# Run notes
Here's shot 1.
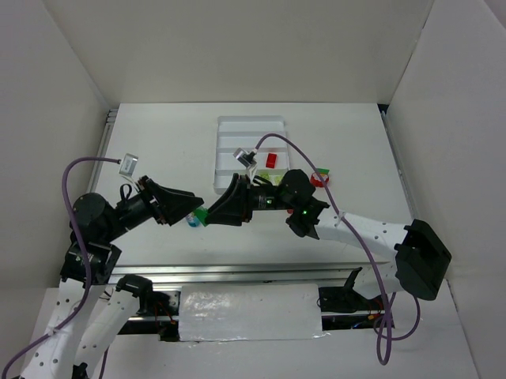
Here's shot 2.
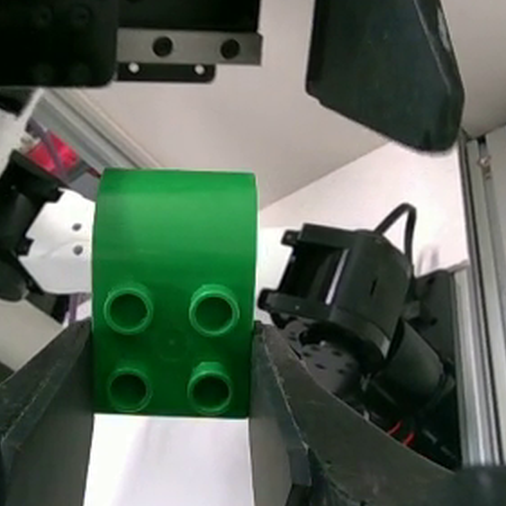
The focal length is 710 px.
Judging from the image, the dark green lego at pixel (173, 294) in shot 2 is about 1.9 inches long.
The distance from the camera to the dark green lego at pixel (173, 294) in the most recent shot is 5.2 inches.
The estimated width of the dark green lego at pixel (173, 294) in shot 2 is 1.2 inches.
